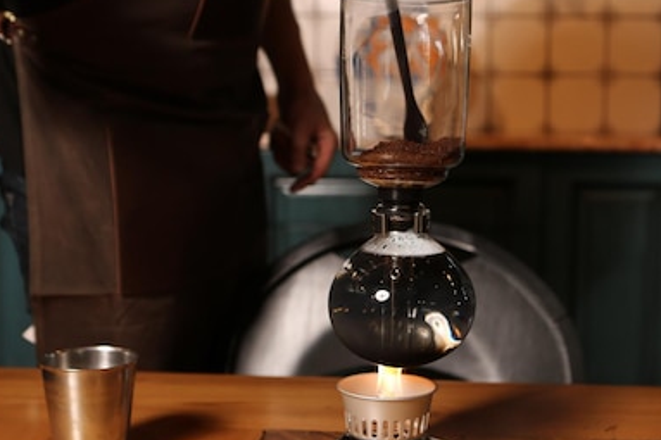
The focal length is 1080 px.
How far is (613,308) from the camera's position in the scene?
2594mm

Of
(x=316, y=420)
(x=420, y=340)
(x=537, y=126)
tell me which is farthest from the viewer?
(x=537, y=126)

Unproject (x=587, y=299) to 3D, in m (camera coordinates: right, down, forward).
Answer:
(0.62, 0.19, 2.60)

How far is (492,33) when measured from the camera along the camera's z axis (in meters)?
3.09

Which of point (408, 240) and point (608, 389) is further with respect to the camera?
point (608, 389)

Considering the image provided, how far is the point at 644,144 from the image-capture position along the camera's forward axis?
2483 mm

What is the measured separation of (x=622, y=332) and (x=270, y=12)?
54.3 inches

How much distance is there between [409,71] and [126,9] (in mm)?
540

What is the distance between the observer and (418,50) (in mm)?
851

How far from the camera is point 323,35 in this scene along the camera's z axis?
3.12 m

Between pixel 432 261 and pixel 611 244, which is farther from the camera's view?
pixel 611 244

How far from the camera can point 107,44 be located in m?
1.31

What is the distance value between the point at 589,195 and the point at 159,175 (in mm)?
1455

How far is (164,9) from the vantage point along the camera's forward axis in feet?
4.22

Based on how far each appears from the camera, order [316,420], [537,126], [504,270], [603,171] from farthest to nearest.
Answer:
[537,126] → [603,171] → [504,270] → [316,420]

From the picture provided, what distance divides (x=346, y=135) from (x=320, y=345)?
1.51ft

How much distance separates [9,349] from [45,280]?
1441mm

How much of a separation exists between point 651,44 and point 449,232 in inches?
76.5

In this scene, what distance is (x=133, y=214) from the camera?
1.35 m

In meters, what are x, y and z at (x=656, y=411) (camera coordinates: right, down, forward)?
(0.30, 0.18, 0.98)

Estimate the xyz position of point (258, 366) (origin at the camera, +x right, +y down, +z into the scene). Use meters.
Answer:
(-0.09, 0.17, 1.29)

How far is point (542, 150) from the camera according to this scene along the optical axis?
8.35 feet

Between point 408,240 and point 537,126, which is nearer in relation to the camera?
point 408,240
